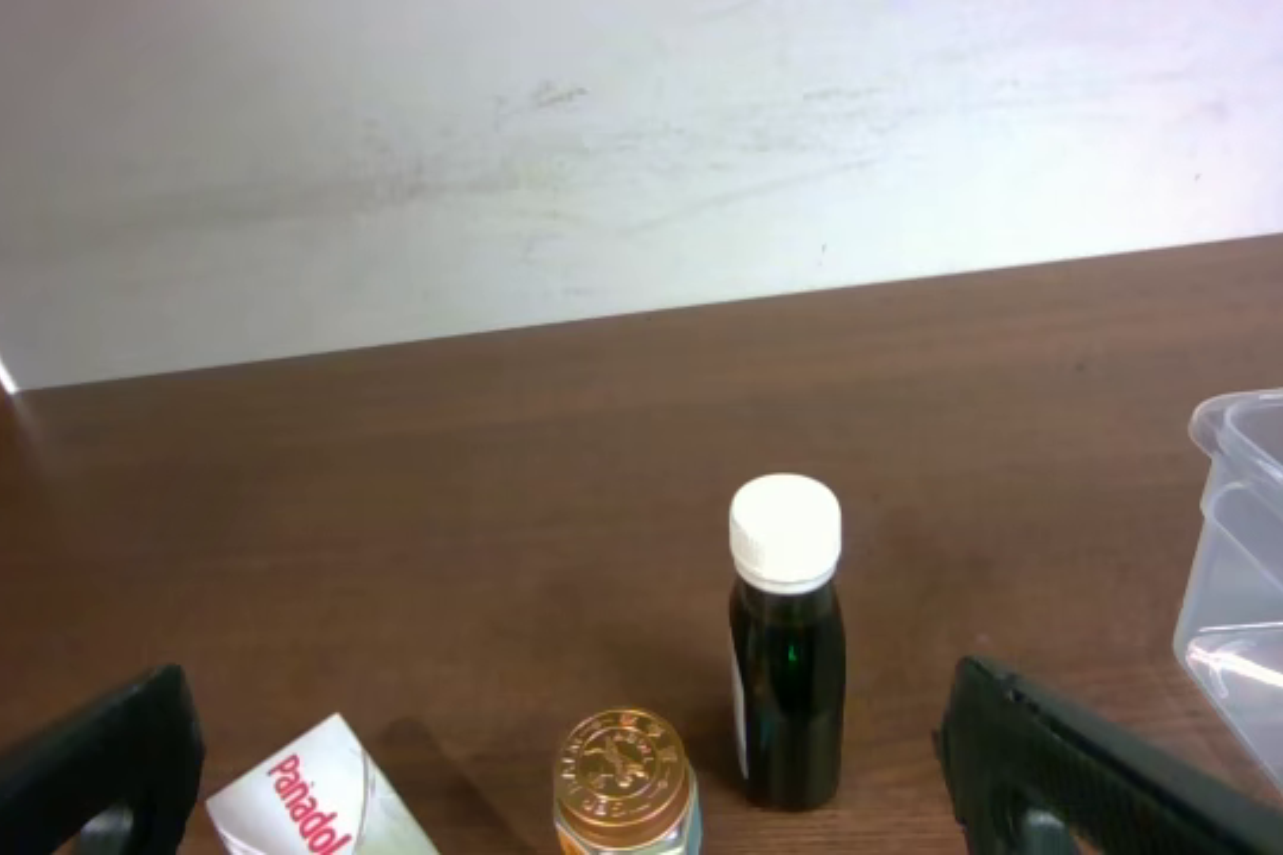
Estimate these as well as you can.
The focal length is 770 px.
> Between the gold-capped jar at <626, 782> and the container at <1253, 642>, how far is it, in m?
About 0.238 m.
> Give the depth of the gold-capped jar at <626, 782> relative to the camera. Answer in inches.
About 8.4 in.
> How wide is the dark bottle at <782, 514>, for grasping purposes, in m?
About 0.031 m.
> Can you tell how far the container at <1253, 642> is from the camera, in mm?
About 274 mm.
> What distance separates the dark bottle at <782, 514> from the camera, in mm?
About 210 mm.
